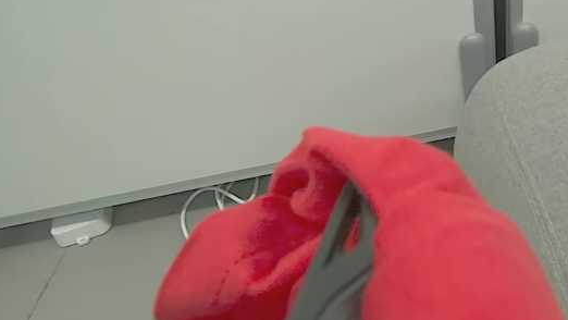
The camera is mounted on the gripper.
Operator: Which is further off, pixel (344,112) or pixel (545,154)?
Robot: pixel (344,112)
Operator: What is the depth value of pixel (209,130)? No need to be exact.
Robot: 87 cm
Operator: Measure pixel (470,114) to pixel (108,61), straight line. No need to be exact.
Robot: 54 cm
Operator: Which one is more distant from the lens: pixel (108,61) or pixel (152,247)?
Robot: pixel (152,247)
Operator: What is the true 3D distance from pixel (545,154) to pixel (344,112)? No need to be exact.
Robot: 50 cm
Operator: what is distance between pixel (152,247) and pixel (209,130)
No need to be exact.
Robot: 23 cm
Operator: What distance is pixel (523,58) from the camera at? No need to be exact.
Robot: 47 cm
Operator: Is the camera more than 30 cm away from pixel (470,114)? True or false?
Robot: true
